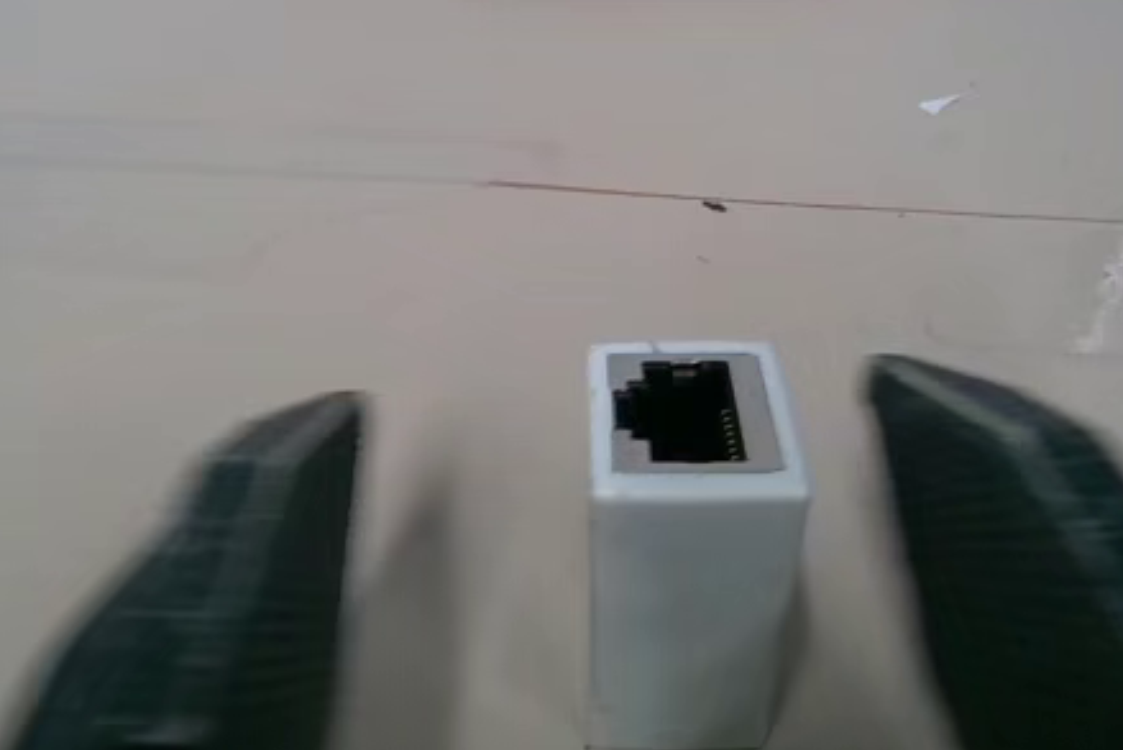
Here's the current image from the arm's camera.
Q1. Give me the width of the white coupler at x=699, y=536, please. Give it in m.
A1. Somewhere near 0.016 metres.

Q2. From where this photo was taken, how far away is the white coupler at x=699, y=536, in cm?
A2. Around 7.8 centimetres.

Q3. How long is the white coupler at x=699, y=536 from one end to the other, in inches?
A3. Somewhere around 1.4 inches.

